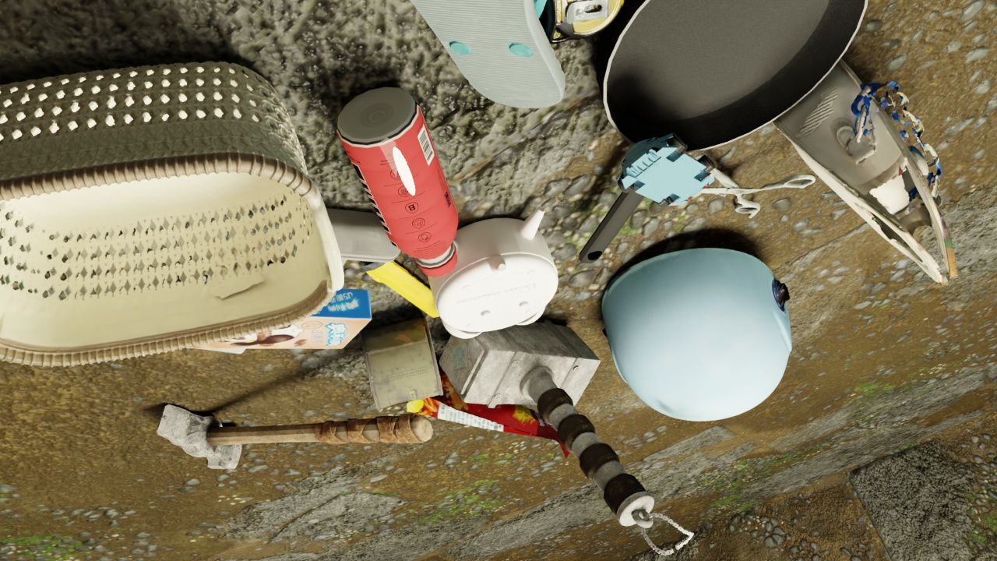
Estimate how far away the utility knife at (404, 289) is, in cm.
73.8
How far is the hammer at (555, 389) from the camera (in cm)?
76.1
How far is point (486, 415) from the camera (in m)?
0.842
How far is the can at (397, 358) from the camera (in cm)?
78.4
